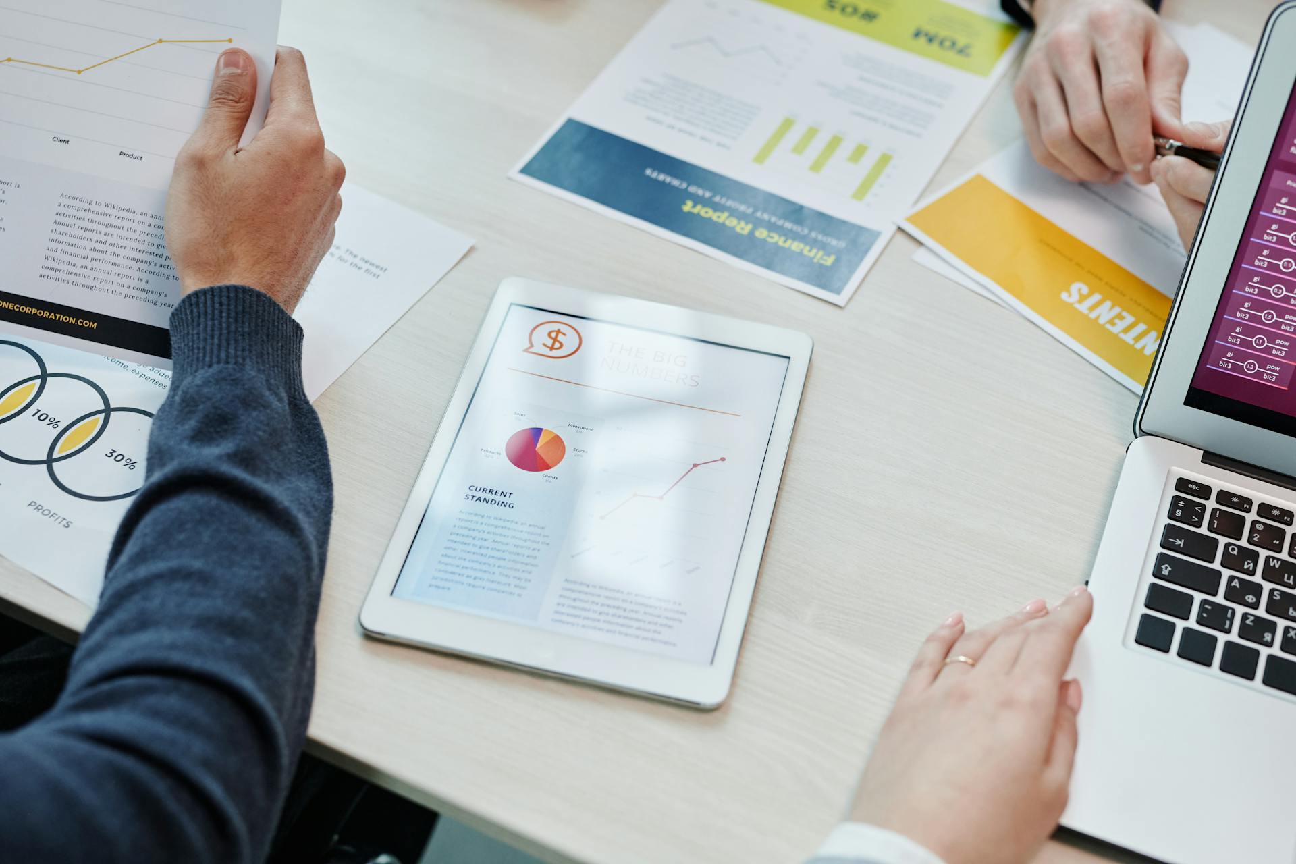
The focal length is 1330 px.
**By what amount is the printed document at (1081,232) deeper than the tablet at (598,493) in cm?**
12.1 cm

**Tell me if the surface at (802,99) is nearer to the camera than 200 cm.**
yes

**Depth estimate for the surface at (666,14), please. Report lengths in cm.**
87.5 cm

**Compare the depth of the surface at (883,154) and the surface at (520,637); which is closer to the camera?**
the surface at (520,637)

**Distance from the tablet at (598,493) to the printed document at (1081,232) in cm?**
33.0 cm

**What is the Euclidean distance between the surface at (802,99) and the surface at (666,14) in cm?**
11.9 cm

